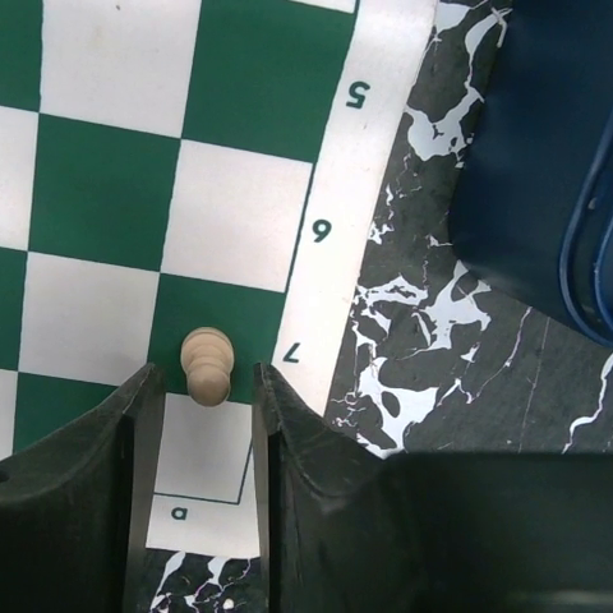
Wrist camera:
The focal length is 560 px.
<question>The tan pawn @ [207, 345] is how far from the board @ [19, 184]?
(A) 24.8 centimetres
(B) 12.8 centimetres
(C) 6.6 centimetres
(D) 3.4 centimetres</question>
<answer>(C) 6.6 centimetres</answer>
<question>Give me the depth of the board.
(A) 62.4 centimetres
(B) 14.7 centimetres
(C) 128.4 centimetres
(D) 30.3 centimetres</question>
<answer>(B) 14.7 centimetres</answer>
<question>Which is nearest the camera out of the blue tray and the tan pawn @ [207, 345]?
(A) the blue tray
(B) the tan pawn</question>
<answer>(A) the blue tray</answer>
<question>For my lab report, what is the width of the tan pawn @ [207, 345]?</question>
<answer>1.3 centimetres</answer>
